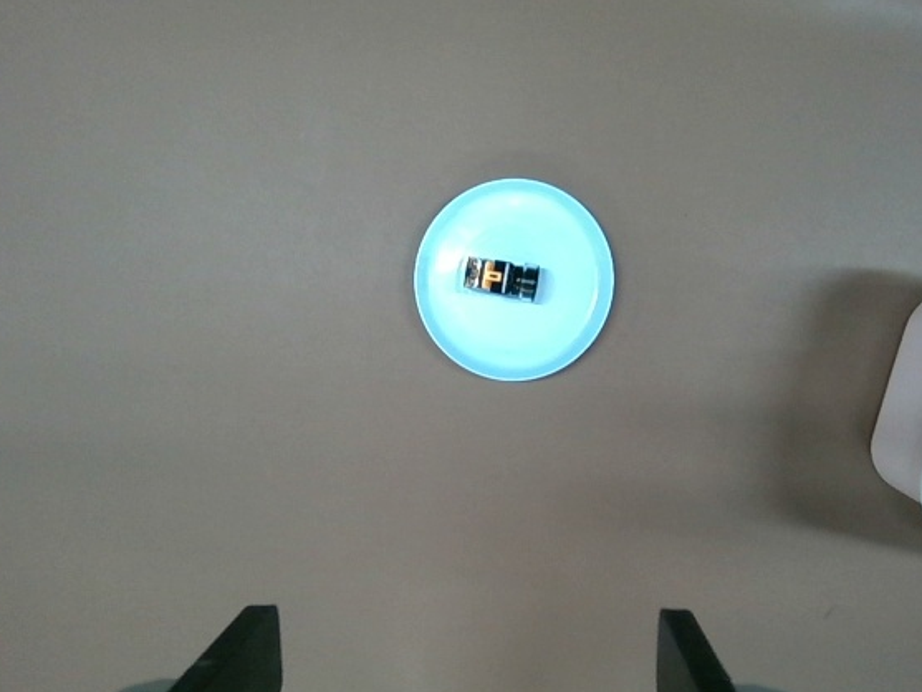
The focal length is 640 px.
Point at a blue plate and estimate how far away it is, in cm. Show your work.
Location: (522, 221)
Endpoints: (513, 179), (513, 379)
Size in pixels = 379 − 179 = 200 px
True size ≈ 18.5 cm
Distance = focal length × true size / size in pixels = 640 × 18.5 / 200 = 59.2 cm
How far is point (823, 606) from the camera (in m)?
0.644
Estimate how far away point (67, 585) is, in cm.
67.2
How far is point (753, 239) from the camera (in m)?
0.598
